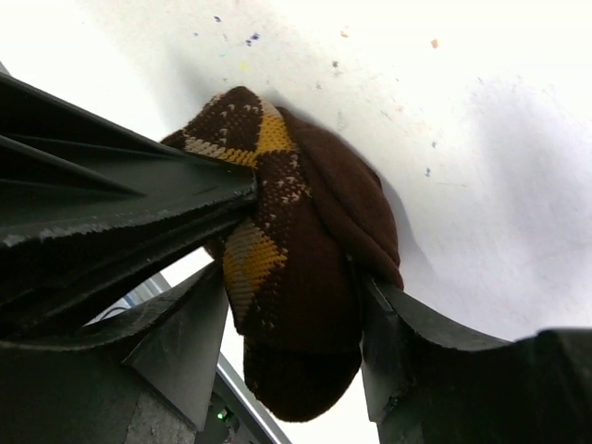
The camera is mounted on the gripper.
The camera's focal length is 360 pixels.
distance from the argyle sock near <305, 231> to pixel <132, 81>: 4.8 in
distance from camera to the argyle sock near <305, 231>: 4.6 in
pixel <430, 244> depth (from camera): 5.4 in
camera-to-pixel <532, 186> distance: 4.2 in
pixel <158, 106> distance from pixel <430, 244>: 5.5 in
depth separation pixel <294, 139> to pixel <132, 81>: 1.9 in
